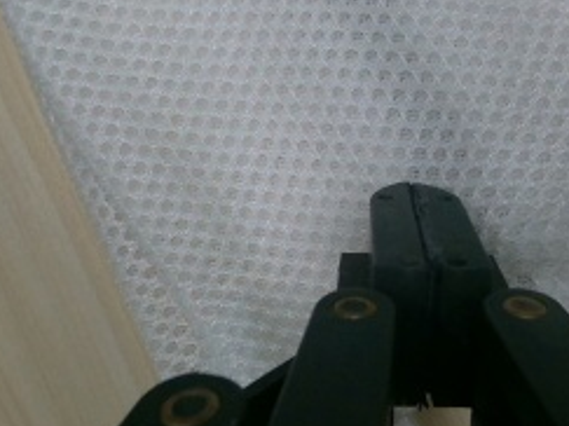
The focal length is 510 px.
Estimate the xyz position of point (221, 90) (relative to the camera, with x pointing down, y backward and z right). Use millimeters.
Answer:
(-29, -123, -14)

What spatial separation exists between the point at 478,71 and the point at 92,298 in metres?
0.10

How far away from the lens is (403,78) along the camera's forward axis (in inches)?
4.37

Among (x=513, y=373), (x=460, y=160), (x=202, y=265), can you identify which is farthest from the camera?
(x=202, y=265)

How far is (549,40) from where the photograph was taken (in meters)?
0.10

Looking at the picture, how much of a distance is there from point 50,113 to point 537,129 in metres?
0.12

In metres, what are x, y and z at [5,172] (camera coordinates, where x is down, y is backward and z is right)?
(-0.010, -0.138, -0.068)

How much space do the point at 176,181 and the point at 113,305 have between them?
0.03 meters

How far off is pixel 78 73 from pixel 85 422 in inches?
3.25

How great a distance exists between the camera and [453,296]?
7.2cm

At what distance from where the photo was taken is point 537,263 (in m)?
0.09

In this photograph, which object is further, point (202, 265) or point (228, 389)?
point (202, 265)

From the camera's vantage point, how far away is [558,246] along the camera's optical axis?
8.5 centimetres

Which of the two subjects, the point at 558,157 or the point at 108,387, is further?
the point at 108,387

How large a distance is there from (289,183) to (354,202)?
2.3 cm

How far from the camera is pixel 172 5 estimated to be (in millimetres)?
128

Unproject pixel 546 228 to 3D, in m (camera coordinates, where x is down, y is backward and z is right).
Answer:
(0.003, -0.085, 0.047)

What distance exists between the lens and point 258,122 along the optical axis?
120mm

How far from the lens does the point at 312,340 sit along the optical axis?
0.07 meters

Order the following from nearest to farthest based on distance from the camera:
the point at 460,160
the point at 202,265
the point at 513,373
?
the point at 513,373, the point at 460,160, the point at 202,265

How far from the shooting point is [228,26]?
123 mm

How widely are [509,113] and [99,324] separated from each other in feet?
0.35

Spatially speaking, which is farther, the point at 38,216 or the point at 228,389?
the point at 38,216
